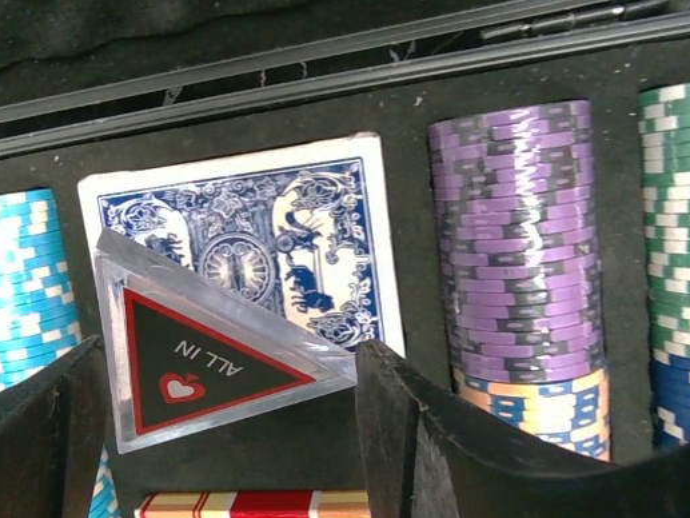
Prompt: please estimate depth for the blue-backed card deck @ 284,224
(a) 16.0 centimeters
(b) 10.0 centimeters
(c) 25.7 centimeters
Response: (a) 16.0 centimeters

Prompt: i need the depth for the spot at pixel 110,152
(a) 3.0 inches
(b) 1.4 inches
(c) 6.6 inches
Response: (c) 6.6 inches

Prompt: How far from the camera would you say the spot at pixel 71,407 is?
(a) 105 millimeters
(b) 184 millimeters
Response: (a) 105 millimeters

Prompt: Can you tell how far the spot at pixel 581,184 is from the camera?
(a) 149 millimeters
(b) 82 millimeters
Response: (a) 149 millimeters

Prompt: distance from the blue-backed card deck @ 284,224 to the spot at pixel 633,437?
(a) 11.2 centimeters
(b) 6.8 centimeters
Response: (a) 11.2 centimeters

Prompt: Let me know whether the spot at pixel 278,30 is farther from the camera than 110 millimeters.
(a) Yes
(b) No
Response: (a) Yes

